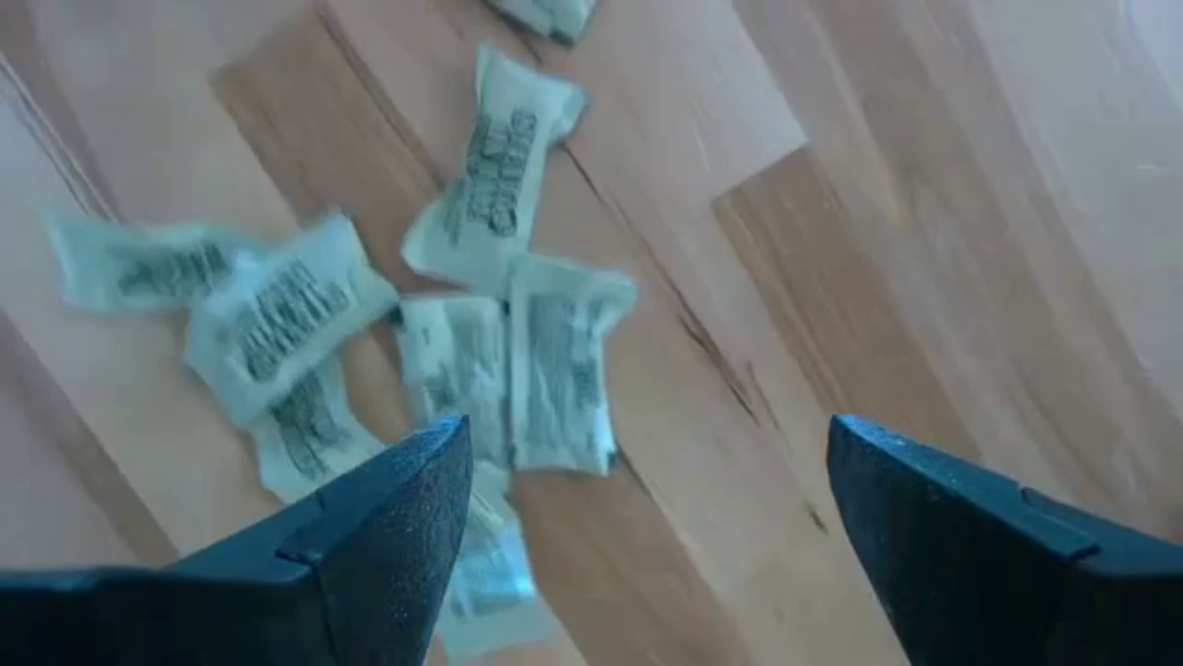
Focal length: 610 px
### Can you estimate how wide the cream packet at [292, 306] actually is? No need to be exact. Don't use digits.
three centimetres

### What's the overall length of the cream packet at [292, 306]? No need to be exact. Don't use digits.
six centimetres

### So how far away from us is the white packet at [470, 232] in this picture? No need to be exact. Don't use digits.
sixteen centimetres

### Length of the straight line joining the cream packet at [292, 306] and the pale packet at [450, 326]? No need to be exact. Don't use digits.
four centimetres

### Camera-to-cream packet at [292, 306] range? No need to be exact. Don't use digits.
sixteen centimetres

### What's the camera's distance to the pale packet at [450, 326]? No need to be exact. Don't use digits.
seventeen centimetres

